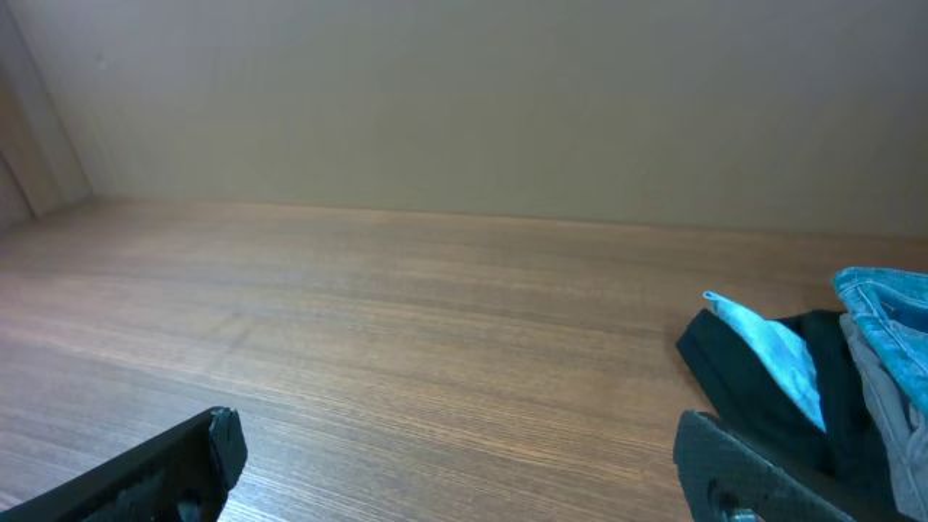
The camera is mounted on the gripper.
Operator: Still short of the jeans at 886,308 after the jaws advance 7 inches straight ahead? Answer yes or no.
Robot: yes
Operator: Where's the jeans at 886,308 relative to the claw, left or right? Tell me briefly.
Robot: To grasp the jeans at 886,308, the jaws have to slide right.
